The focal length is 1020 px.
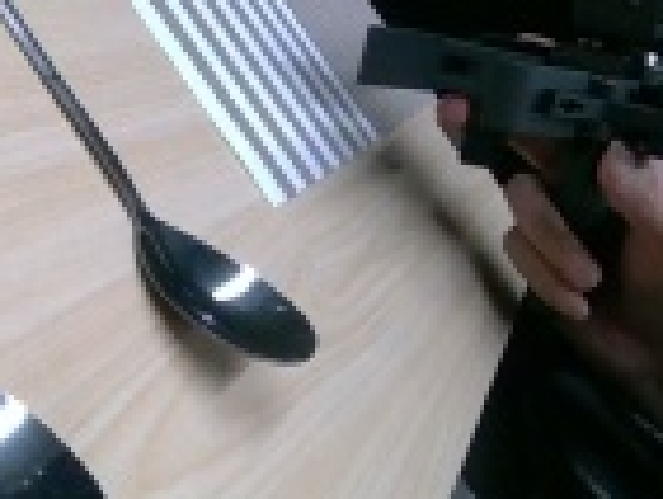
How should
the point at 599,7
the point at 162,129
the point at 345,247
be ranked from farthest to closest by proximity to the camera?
the point at 599,7 → the point at 345,247 → the point at 162,129

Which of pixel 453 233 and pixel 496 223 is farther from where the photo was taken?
pixel 496 223

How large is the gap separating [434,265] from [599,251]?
71 mm

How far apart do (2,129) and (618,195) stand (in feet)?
0.856

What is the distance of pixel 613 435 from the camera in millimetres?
488

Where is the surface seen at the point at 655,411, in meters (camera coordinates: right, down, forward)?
(0.140, 0.070, 0.476)

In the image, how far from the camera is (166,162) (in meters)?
0.277

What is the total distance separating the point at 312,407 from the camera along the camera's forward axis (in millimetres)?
272

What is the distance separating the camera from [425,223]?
0.446 meters

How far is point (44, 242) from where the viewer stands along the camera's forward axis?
212 millimetres

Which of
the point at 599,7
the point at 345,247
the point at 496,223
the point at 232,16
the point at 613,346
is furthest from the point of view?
the point at 496,223

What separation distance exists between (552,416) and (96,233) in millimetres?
299

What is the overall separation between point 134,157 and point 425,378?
0.447 feet

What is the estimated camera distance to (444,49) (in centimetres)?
40.4

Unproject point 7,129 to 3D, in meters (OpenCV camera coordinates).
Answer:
(-0.073, -0.027, 0.222)

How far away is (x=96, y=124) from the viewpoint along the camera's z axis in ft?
0.841

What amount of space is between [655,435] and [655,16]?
0.186 metres

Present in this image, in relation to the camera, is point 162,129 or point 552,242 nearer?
point 162,129

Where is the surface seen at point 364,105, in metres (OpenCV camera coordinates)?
(0.013, -0.065, 0.464)

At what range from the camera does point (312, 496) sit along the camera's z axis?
0.815ft

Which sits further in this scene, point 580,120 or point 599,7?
point 599,7

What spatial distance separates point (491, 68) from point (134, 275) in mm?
192

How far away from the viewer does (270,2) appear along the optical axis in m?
0.435
